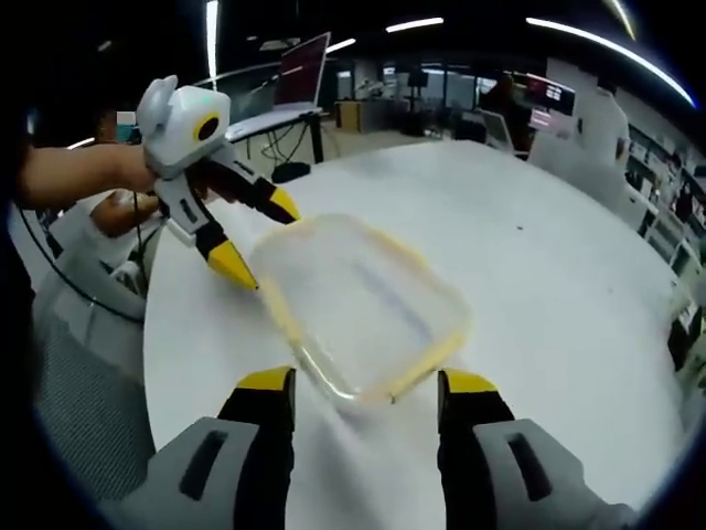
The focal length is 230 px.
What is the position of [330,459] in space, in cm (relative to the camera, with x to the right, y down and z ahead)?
(-2.3, 14.2, 12.9)

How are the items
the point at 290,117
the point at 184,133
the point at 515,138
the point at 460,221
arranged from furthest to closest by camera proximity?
the point at 515,138 → the point at 290,117 → the point at 460,221 → the point at 184,133

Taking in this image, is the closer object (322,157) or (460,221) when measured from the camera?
(460,221)

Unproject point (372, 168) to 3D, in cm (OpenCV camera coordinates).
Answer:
(2.5, -24.5, 53.8)

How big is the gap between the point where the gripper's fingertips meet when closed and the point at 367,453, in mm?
82

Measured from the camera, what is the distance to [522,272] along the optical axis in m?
0.261

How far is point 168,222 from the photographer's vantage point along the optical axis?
13.9cm

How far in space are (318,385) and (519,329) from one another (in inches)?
8.12

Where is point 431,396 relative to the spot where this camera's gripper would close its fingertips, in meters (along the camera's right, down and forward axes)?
(0.046, 0.049, 0.036)

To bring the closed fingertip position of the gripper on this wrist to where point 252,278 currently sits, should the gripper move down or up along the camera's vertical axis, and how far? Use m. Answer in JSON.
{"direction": "up", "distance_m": 0.047}

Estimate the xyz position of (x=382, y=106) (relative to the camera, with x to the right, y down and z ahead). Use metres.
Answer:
(0.429, -3.420, 4.082)

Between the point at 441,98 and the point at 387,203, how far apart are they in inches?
181.63

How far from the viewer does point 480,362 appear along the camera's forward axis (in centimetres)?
18.1

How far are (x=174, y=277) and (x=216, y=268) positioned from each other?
0.692ft

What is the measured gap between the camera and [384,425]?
14.9 centimetres

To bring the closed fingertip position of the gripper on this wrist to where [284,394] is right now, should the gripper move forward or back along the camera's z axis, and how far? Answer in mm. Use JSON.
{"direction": "back", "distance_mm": 50}

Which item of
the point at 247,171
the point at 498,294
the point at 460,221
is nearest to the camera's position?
the point at 247,171

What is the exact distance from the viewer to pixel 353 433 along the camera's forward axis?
5.72 inches

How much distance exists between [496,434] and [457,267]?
24.1 centimetres

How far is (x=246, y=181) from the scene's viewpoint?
0.656 ft

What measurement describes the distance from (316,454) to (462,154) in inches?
33.23

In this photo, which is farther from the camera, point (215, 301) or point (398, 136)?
point (398, 136)

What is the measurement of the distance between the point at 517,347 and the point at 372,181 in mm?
410

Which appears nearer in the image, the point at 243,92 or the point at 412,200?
the point at 412,200

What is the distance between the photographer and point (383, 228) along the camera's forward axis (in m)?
0.338

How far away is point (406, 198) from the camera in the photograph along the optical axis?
409mm

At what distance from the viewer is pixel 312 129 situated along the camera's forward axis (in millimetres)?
704
